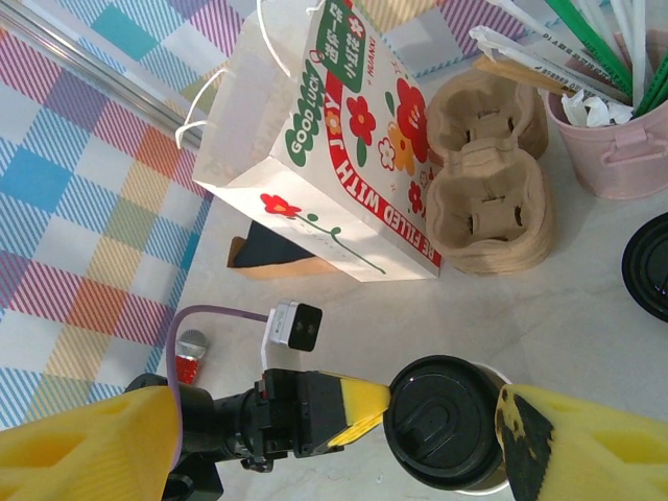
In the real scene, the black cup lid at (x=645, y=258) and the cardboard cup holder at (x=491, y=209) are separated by thirteen centimetres, point to point.
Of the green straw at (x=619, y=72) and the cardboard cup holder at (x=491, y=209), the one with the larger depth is the cardboard cup holder.
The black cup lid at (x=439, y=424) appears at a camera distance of twenty-eight centimetres.
